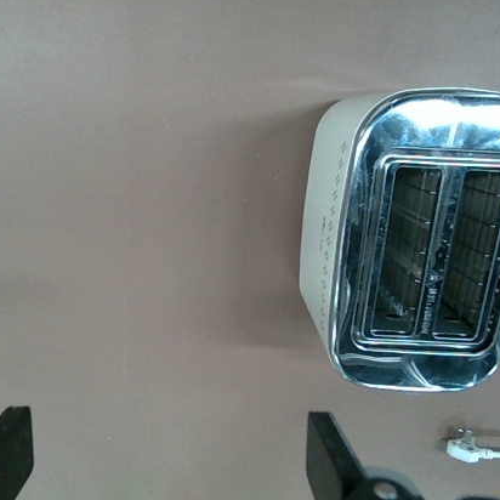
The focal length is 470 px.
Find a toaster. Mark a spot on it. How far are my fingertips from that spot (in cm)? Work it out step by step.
Where the fingertips would meet: at (173, 420), depth ~ 16.4 cm
Toaster: at (429, 181), depth ~ 36.5 cm
Ahead = object depth - fingertip depth = 36.5 - 16.4 = 20.1 cm
Right of the fingertips ~ 18.6 cm
Down from the fingertips ~ -11.3 cm
Distance = sqrt(ahead**2 + right**2 + down**2) = sqrt(20.1**2 + 18.6**2 + (-11.3)**2) = 29.6 cm
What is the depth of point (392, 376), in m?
0.399
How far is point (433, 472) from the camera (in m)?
0.639
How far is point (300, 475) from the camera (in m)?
0.646
